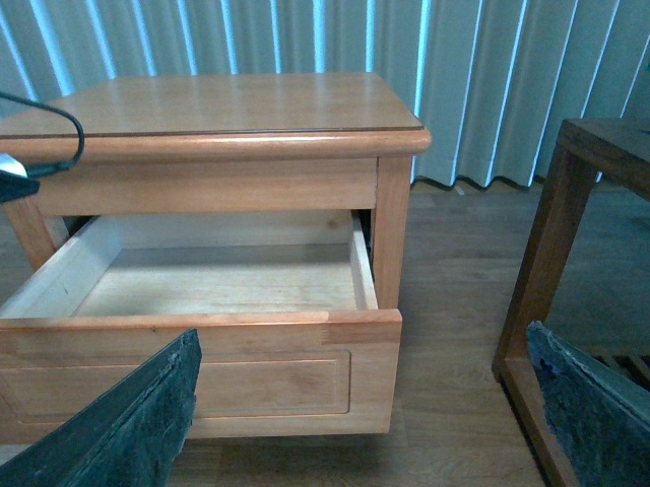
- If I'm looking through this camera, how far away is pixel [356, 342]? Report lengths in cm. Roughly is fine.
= 31
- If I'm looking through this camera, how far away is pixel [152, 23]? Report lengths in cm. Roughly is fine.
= 118
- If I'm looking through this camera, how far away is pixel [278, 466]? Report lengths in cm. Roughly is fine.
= 62
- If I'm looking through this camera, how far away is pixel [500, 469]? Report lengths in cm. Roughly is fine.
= 61
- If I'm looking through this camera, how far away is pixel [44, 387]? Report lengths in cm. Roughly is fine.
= 33
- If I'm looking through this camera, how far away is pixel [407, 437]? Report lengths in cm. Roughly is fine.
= 66
